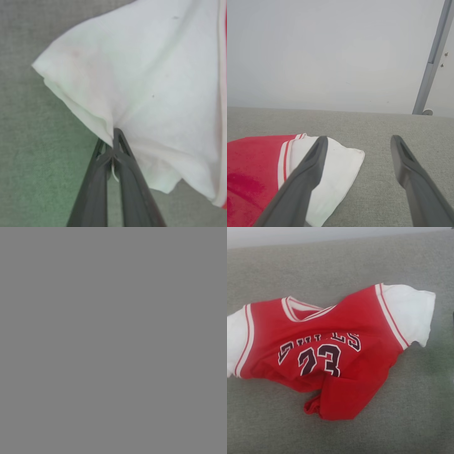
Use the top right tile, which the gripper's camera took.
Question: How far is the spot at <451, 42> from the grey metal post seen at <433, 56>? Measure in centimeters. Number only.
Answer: 7.0

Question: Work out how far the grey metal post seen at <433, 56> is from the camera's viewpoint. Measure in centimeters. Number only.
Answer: 50.8

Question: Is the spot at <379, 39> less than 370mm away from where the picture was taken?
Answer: No.

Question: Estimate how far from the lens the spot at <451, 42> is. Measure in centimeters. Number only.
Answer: 48.4

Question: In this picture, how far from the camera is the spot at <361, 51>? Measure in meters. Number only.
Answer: 0.485

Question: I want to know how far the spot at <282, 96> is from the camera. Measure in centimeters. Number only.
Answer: 58.5

